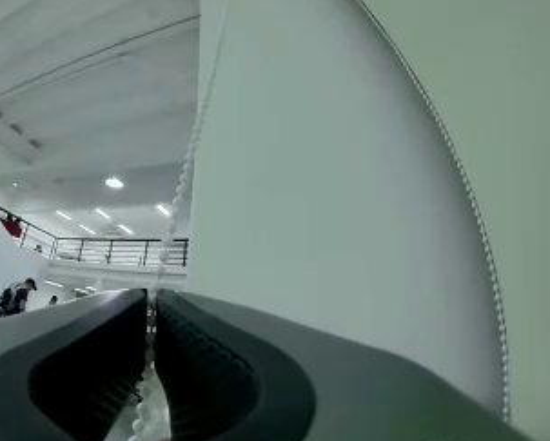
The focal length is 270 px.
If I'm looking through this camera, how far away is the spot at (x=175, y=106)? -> Somewhere near 151.2 cm.
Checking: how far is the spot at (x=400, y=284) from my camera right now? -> I'd say 20.2 cm.
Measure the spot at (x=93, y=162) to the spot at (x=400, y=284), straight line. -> The distance is about 196.9 cm.
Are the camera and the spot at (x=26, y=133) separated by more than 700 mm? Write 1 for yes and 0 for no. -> 1
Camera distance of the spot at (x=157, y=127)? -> I'd estimate 160.2 cm.
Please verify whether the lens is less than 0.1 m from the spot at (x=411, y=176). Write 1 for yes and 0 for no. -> 0
